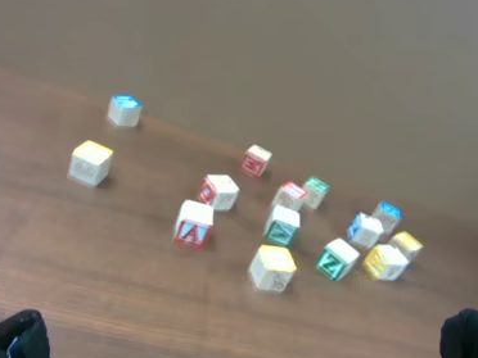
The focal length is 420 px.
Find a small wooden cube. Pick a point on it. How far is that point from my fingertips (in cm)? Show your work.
Where the fingertips would meet: pixel (248, 332), depth ≈ 9.5 cm
Small wooden cube: pixel (90, 163), depth ≈ 40.4 cm
Ahead = object depth - fingertip depth = 40.4 - 9.5 = 30.9 cm
Right of the fingertips ≈ -15.7 cm
Down from the fingertips ≈ -5.4 cm
Straight-line distance = √(ahead² + right² + down²) = √(30.9² + (-15.7)² + (-5.4)²) = 35.1 cm
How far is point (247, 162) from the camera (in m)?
0.566
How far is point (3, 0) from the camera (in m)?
0.510
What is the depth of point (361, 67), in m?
0.586
